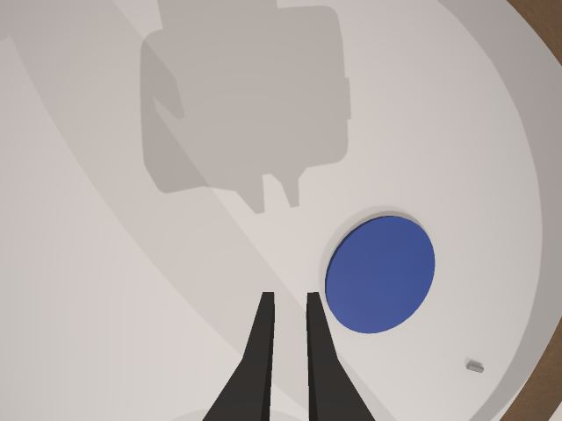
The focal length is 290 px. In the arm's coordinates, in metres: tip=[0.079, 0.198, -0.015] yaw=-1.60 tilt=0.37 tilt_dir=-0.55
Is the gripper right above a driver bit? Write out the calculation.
Driver bit: pixel (474, 367)
Spot straight below the gripper: (274, 265)
Gap right in the picture ≈ 0.203 m
Gap up in the picture ≈ -0.133 m
Picture right, in the arm's axes = (cos(yaw), sin(yaw)) = (cos(-1.60), sin(-1.60)) = (-0.029, -1.000)
Picture up, in the arm's axes = (-sin(yaw), cos(yaw)) = (1.000, -0.029)
Move = gap right × picture right + gap up × picture up = 0.203 × (-0.029, -1.000) + (-0.133) × (1.000, -0.029) = (-0.139, -0.199) m
Target = tip + move = (0.079, 0.198) + (-0.139, -0.199) = (-0.060, -0.001) m
Distance to move = √((-0.139)² + (-0.199)²) = 0.243 m
Lined up (within 0.02 m)? 0.243 ≥ 0.02, so no
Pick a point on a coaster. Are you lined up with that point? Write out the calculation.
Coaster: pixel (379, 274)
Spot straight below the gripper: (274, 265)
Gap right in the picture ≈ 0.070 m
Gap up in the picture ≈ -0.011 m
Picture right, in the arm's axes = (cos(yaw), sin(yaw)) = (cos(-1.60), sin(-1.60)) = (-0.029, -1.000)
Picture up, in the arm's axes = (-sin(yaw), cos(yaw)) = (1.000, -0.029)
Move = gap right × picture right + gap up × picture up = 0.070 × (-0.029, -1.000) + (-0.011) × (1.000, -0.029) = (-0.013, -0.070) m
Target = tip + move = (0.079, 0.198) + (-0.013, -0.070) = (0.066, 0.128) m
Distance to move = √((-0.013)² + (-0.070)²) = 0.071 m
Lined up (within 0.02 m)? 0.071 ≥ 0.02, so no
